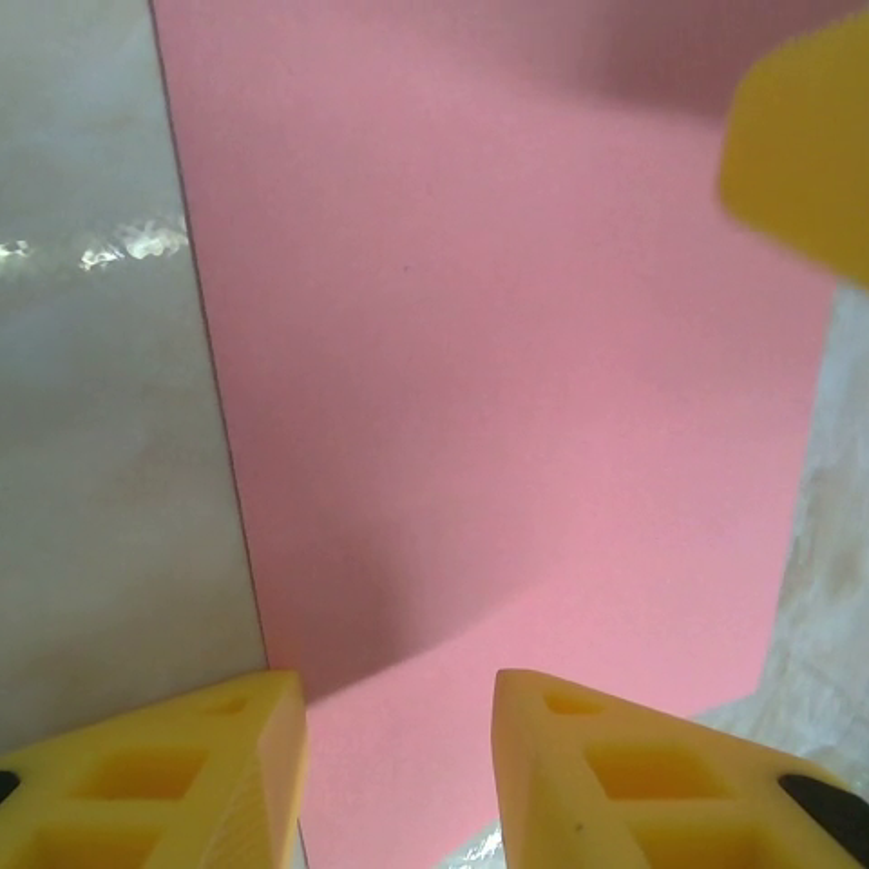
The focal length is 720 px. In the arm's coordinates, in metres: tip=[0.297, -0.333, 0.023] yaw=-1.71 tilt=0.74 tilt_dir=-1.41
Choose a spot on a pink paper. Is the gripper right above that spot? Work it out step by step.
Pink paper: at (516, 375)
Spot straight below the gripper: (360, 675)
Offset right in the picture: about 0.029 m
Offset up in the picture: about 0.039 m
Picture right, in the arm's axes = (cos(yaw), sin(yaw)) = (cos(-1.71), sin(-1.71)) = (-0.139, -0.990)
Picture up, in the arm's axes = (-sin(yaw), cos(yaw)) = (0.990, -0.139)
Move = offset right * picture right + offset up * picture up = 0.029 * (-0.139, -0.990) + 0.039 * (0.990, -0.139) = (0.035, -0.034) m
Target = tip + move = (0.297, -0.333) + (0.035, -0.034) = (0.332, -0.367) m
Length of the move = sqrt(0.035^2 + (-0.034)^2) = 0.049 m
Lined up (within 0.02 m)? 0.049 >= 0.02, so no
